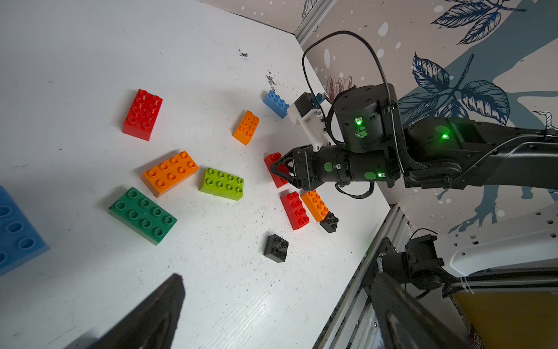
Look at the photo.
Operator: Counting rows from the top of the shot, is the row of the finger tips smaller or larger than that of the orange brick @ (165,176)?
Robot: larger
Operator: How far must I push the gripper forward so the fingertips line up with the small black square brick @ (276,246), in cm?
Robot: 17.0 centimeters
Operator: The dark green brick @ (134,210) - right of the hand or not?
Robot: no
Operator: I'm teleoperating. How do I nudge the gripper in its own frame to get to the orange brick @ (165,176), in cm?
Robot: 14.7 centimeters left; 3.4 centimeters down; 16.4 centimeters forward
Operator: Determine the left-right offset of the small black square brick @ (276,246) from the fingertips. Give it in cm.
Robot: 0.2 centimeters left
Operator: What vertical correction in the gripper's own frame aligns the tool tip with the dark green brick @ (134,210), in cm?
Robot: 4.9 centimeters down
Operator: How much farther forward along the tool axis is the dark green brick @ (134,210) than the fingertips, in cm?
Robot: 11.5 centimeters
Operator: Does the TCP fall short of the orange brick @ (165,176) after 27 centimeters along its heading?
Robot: no
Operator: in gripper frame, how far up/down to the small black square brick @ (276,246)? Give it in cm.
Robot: 15.9 centimeters down
